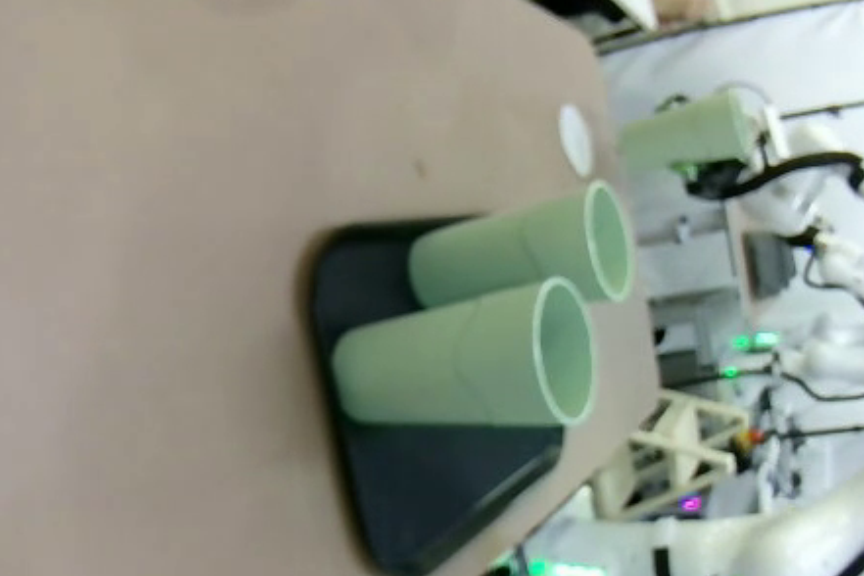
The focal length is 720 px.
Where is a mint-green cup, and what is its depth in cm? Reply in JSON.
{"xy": [496, 359], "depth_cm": 39.4}
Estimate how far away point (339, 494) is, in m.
0.471
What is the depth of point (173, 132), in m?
0.382
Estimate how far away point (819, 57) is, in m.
2.446
